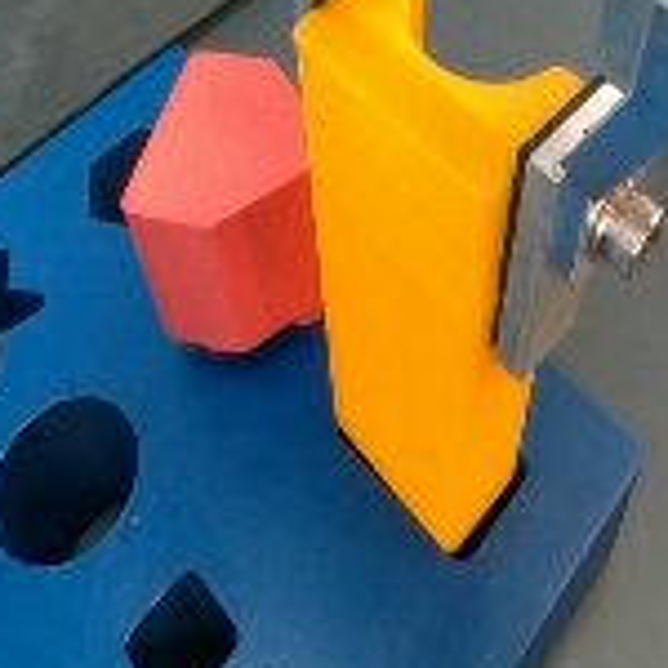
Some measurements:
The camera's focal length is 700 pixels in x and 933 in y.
Report the depth value at the red prism peg. A rough figure will do. Not visible? Then just say 'null'.
19 centimeters.

